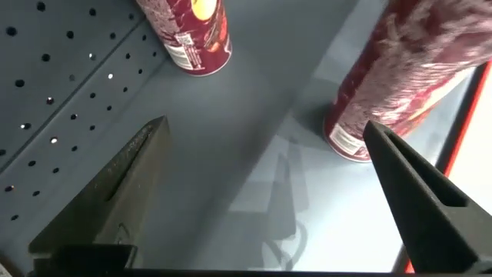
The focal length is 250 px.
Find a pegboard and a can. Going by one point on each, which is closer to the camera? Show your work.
Pegboard: at (82, 52), depth: about 20.0 cm
Can: at (429, 42), depth: about 9.3 cm
Depths: 9.3 < 20.0
Closer: can
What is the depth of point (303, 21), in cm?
28.6
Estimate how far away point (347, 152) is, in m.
0.21
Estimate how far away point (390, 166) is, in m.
0.10
